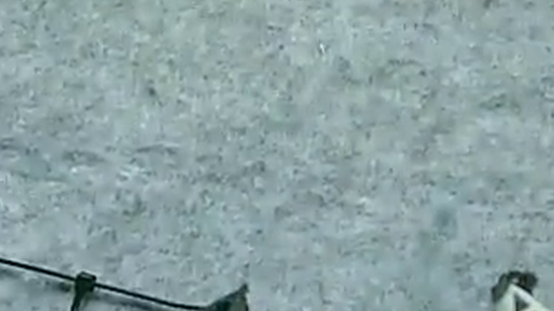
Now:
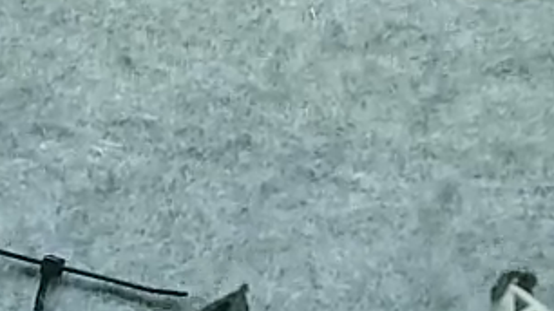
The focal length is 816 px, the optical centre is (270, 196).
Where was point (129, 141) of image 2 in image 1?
[153, 167]
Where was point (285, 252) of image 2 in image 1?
[296, 270]
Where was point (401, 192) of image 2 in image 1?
[402, 216]
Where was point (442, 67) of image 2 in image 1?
[440, 101]
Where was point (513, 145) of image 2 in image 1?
[504, 173]
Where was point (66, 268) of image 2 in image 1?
[97, 284]
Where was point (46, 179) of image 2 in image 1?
[77, 202]
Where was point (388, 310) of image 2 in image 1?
out of view
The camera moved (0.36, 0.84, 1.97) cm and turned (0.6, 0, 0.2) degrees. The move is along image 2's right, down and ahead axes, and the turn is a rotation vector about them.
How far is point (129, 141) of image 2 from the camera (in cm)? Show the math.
Match in image 1: (153, 167)
Lens distortion: small
Without the rotation = (153, 167) rotated by (-0.6, 0, -0.2) degrees = (153, 176)
Shift in y = 176 - 141 = 35 px
Pixels from centre = 176 - 196 = -20 px
Depth = (focal length * move down - pixels from centre * move ahead) / shift = (816 * 0.84 - (-20) * 1.97) / 35 = (685.44 - (-39.4)) / 35 = 724.84 / 35 = 20.7 cm
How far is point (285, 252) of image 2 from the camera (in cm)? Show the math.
Match in image 1: (296, 270)
Lens distortion: small
Without the rotation = (296, 270) rotated by (-0.6, 0, -0.2) degrees = (296, 279)
Shift in y = 279 - 252 = 27 px
Pixels from centre = 279 - 196 = 83 px
Depth = (focal length * move down - pixels from centre * move ahead) / shift = (816 * 0.84 - 83 * 1.97) / 27 = (685.44 - 163.51) / 27 = 521.93 / 27 = 19.3 cm
